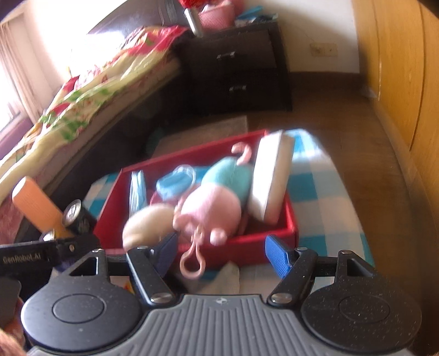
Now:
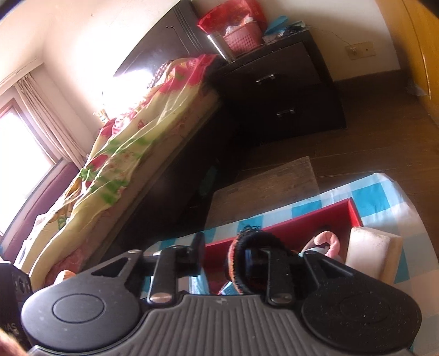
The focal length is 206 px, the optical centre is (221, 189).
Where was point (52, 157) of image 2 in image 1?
[11, 110]
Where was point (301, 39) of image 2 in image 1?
[267, 28]
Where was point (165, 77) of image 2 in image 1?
[136, 41]
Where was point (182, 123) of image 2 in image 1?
[142, 81]
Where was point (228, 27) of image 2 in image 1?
[206, 6]
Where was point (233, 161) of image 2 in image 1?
[182, 126]
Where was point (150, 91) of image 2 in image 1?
[118, 52]
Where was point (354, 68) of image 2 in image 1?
[314, 63]
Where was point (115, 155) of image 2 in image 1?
[79, 101]
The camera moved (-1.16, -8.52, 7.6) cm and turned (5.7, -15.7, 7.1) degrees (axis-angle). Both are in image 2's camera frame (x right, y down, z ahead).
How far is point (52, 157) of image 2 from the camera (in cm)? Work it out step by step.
Match in image 1: (11, 110)
Lens distortion: too large to triangulate
Depth by eye ≈ 210.7 cm
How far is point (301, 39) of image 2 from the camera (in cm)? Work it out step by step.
Match in image 1: (267, 28)
Lens distortion: too large to triangulate
Depth by eye ≈ 57.9 cm
